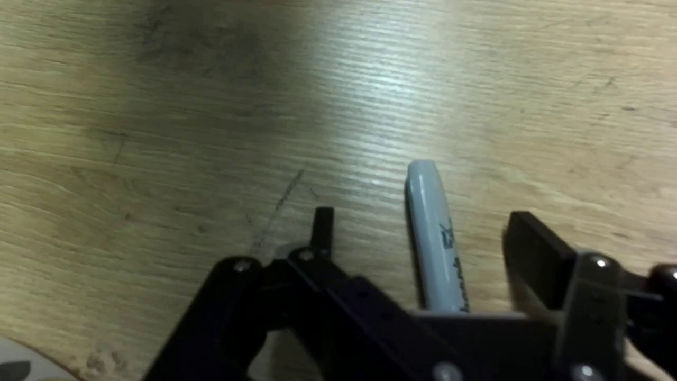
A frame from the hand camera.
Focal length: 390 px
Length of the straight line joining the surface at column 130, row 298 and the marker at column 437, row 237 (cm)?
13.2cm
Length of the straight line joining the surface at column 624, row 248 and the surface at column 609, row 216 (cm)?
1.4cm
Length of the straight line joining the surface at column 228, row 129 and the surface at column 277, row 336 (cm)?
9.7cm
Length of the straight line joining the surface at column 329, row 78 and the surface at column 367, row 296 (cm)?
12.8cm
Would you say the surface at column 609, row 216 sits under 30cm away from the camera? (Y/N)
Y
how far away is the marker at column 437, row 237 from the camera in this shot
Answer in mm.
149mm
